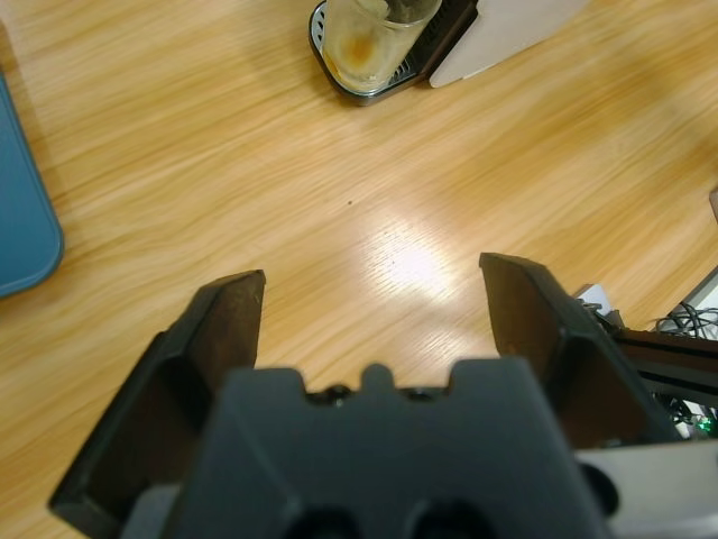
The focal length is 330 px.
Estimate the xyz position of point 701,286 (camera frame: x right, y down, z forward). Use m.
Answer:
(0.471, -0.006, 0.457)

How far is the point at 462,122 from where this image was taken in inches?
13.38

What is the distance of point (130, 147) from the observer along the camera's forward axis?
0.257 metres

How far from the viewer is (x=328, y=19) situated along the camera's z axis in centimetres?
23.3

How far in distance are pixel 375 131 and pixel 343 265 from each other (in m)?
0.130

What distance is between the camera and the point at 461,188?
0.341 metres

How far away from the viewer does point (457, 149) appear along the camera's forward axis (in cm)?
33.8

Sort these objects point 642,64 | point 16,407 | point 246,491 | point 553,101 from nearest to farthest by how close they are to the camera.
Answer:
point 246,491
point 16,407
point 553,101
point 642,64

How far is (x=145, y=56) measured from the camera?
0.257 m

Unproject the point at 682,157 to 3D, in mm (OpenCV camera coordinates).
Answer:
(425, -179, 436)

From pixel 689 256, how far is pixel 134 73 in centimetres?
66.1

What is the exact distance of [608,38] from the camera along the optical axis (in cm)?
39.4

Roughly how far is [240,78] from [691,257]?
1.938ft

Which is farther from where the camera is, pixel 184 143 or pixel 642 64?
pixel 642 64

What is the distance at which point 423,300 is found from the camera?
0.332m

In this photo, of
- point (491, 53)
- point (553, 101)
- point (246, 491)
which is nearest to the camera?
point (246, 491)

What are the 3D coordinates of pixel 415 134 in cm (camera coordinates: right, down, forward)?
(4.8, -15.3, 32.5)

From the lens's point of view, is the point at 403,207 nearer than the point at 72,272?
No

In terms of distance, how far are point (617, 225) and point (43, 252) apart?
571 mm

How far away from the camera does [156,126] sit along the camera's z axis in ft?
0.858

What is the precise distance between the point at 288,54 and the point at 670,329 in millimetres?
560

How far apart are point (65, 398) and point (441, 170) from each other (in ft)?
1.230

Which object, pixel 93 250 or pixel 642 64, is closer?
pixel 93 250
